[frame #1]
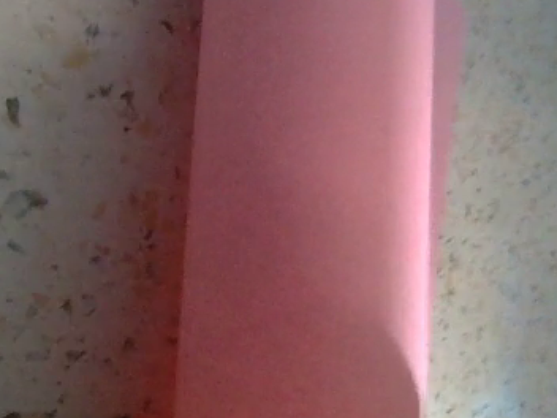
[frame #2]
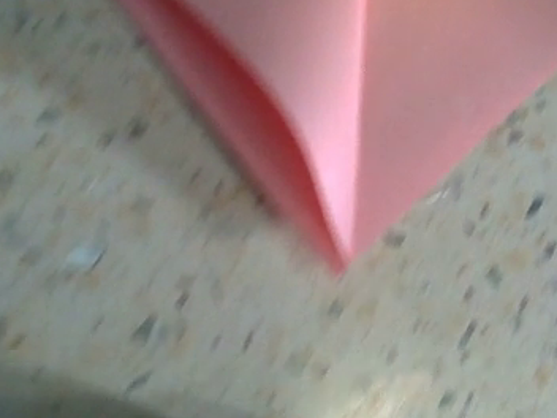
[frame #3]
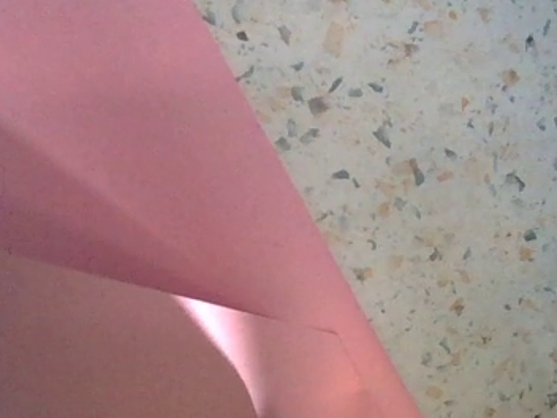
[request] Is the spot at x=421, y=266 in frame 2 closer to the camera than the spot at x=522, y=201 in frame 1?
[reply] yes
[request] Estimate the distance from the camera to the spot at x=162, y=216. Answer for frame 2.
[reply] 0.094m
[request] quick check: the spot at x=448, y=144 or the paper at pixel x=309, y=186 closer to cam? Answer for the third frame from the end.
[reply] the paper at pixel x=309, y=186
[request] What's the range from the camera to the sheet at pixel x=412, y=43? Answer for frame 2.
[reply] 0.117m
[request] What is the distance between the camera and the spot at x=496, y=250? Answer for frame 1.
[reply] 0.188m
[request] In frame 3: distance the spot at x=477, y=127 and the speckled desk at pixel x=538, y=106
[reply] 0.016m
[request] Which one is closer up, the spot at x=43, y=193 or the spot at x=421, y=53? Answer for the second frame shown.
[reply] the spot at x=43, y=193
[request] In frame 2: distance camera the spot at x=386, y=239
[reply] 0.108m
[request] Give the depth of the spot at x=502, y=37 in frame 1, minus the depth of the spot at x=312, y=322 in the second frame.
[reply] 0.089m
